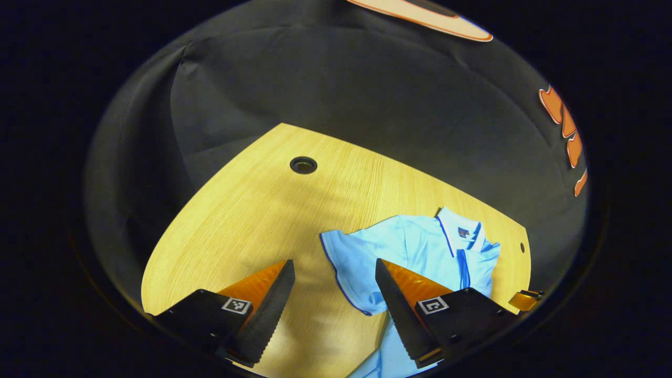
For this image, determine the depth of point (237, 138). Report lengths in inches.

14.1in

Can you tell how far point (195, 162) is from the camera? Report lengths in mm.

314mm

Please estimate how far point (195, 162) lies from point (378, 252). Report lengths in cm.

47.9cm

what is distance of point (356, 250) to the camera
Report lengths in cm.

23.5cm

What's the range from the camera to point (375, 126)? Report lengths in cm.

35.5cm

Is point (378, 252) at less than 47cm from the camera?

yes

